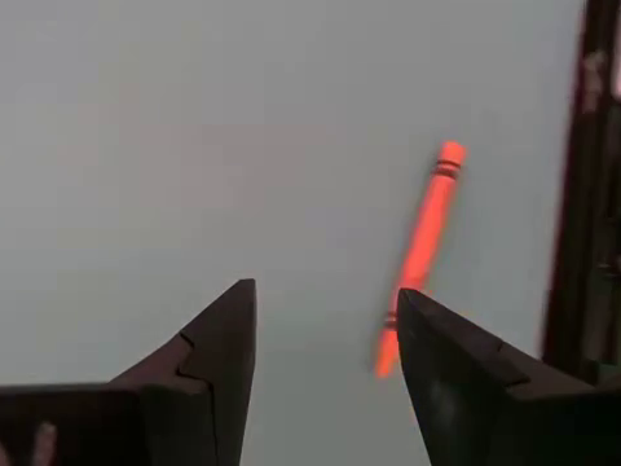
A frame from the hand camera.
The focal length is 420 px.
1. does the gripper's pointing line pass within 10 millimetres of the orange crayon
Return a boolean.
false
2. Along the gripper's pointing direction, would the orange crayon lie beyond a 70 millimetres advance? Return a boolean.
false
